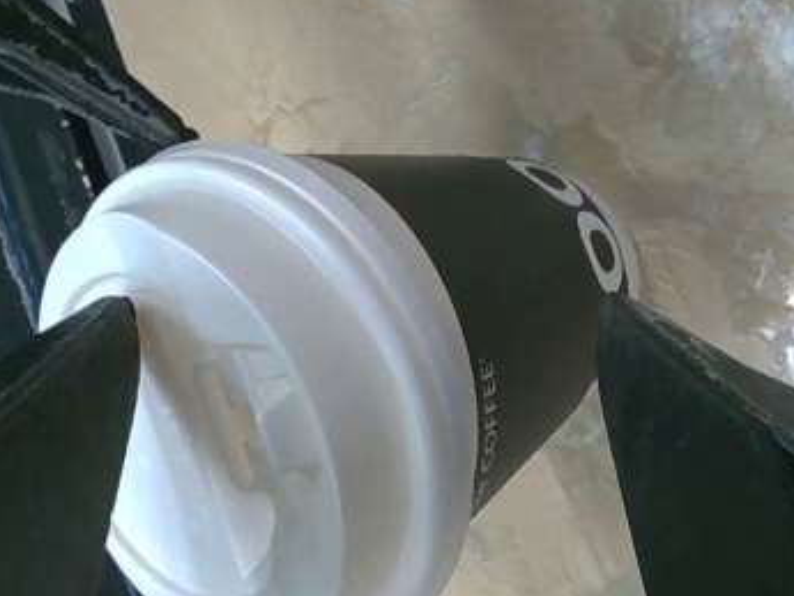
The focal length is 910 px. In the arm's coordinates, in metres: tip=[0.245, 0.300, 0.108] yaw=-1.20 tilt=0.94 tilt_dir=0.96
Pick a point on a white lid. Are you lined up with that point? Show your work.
White lid: pixel (295, 491)
Going straight down, the gripper lands at: (368, 316)
Offset right in the image: about 0.005 m, after correcting for the viewing angle (in raw pixels, the point is left of the landing spot)
Offset up in the image: about -0.021 m
Image right, in the arm's axes = (cos(yaw), sin(yaw)) = (cos(-1.20), sin(-1.20)) = (0.362, -0.932)
Image up, in the arm's axes = (-sin(yaw), cos(yaw)) = (0.932, 0.362)
Move = offset right * image right + offset up * image up = 0.005 * (0.362, -0.932) + (-0.021) * (0.932, 0.362) = (-0.018, -0.012) m
Goal = tip + move = (0.245, 0.300) + (-0.018, -0.012) = (0.227, 0.288) m
Distance to move = sqrt((-0.018)^2 + (-0.012)^2) = 0.022 m
Lined up (within 0.02 m)? 0.022 >= 0.02, so no
